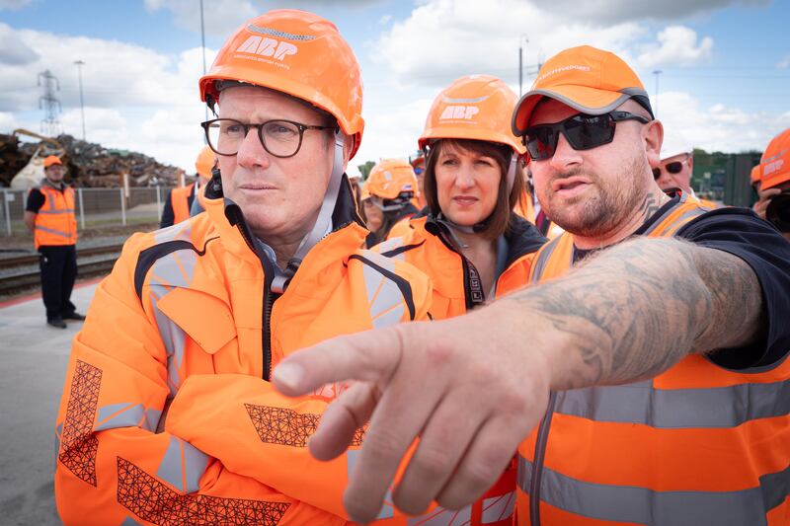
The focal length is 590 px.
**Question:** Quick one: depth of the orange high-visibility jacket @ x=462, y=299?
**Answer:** 109.9 centimetres.

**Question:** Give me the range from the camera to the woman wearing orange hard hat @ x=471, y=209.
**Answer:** 113.4 centimetres.

